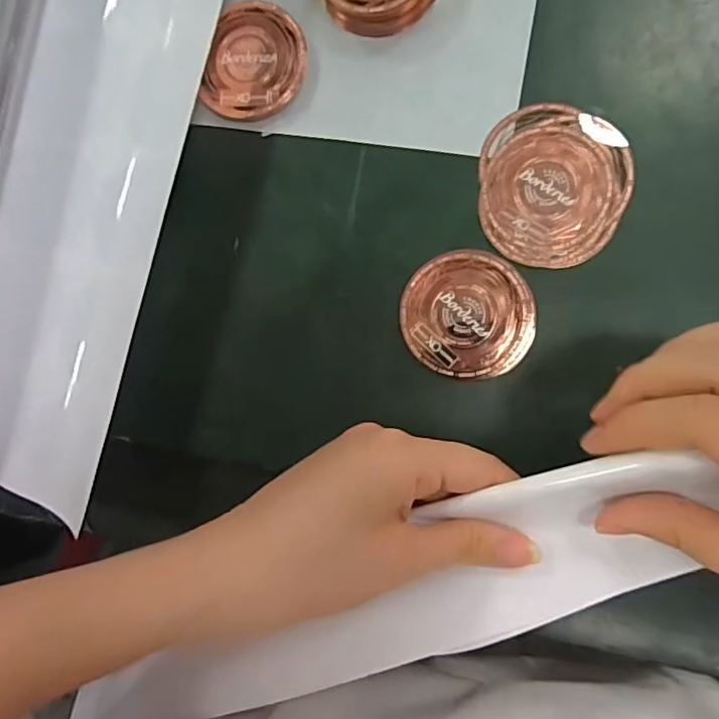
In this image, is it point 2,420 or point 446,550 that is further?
point 2,420

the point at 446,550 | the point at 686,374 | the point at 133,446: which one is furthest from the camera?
the point at 133,446

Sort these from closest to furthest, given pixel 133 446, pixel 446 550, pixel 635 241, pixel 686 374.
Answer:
pixel 686 374 → pixel 446 550 → pixel 635 241 → pixel 133 446

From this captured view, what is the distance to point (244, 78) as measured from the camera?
29.6cm

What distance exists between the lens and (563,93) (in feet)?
0.92

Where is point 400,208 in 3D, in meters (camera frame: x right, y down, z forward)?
(0.021, -0.076, 0.289)

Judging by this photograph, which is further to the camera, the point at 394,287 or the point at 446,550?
the point at 394,287

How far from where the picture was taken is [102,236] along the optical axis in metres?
0.31

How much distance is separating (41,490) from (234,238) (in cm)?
16.5

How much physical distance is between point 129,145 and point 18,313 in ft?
0.36

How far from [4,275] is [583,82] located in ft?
1.05

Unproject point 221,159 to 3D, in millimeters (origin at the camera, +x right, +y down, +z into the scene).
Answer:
(-72, -105, 299)

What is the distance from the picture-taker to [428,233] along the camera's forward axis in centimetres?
28.6

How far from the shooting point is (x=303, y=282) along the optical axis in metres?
0.29

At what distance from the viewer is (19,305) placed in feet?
1.03

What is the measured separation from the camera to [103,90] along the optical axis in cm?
31.2

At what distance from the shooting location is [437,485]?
214 mm

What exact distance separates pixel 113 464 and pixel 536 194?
10.10 inches

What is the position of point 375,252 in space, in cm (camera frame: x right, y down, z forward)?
(0.8, -5.4, 28.9)

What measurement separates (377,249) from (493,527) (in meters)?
0.14

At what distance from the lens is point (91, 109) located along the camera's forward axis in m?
0.31

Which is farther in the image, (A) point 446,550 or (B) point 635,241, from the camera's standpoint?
(B) point 635,241

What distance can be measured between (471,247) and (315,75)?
122mm
